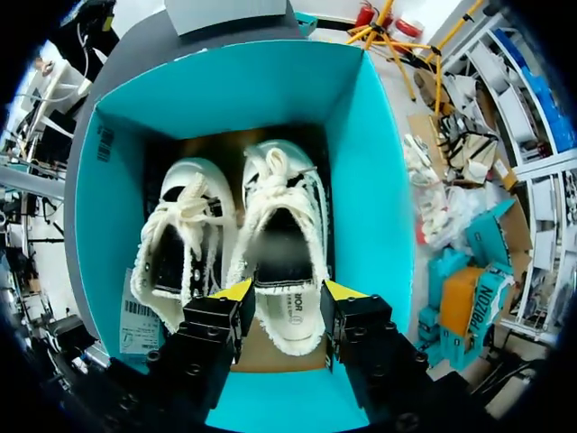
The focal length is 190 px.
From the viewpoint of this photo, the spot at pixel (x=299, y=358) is 9.4 inches away.
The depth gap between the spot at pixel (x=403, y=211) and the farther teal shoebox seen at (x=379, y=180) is 1.0 inches.
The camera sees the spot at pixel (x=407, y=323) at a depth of 4.0 inches.
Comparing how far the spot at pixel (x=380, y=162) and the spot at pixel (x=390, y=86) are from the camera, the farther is the spot at pixel (x=390, y=86).
